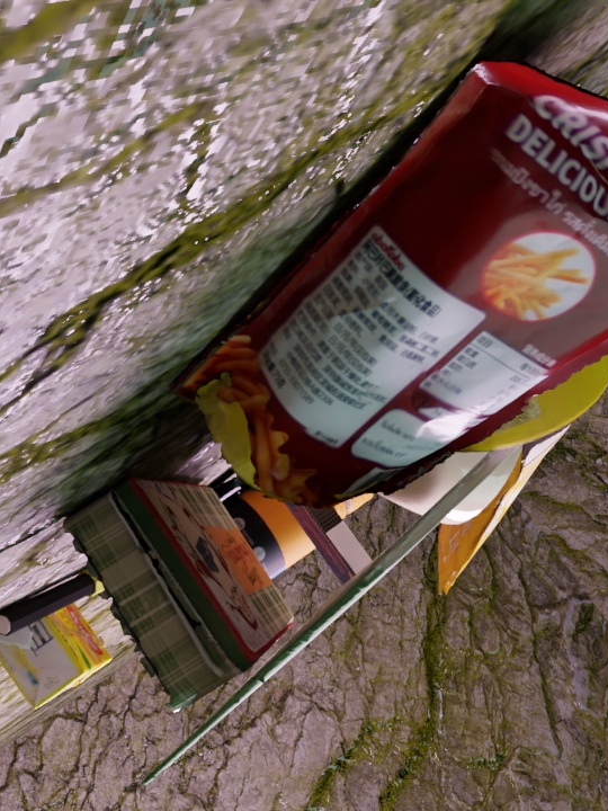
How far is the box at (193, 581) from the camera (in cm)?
59.4
